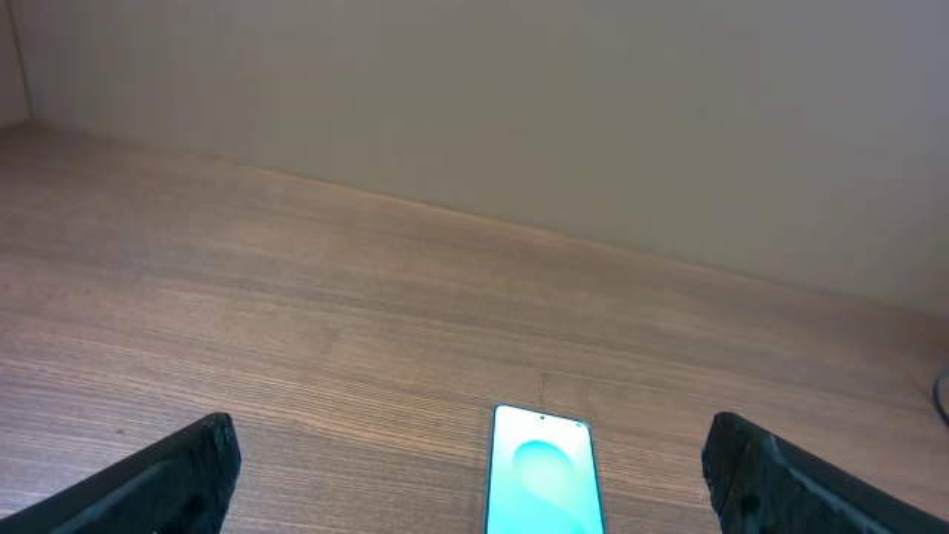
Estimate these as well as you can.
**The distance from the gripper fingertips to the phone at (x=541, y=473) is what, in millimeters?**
222

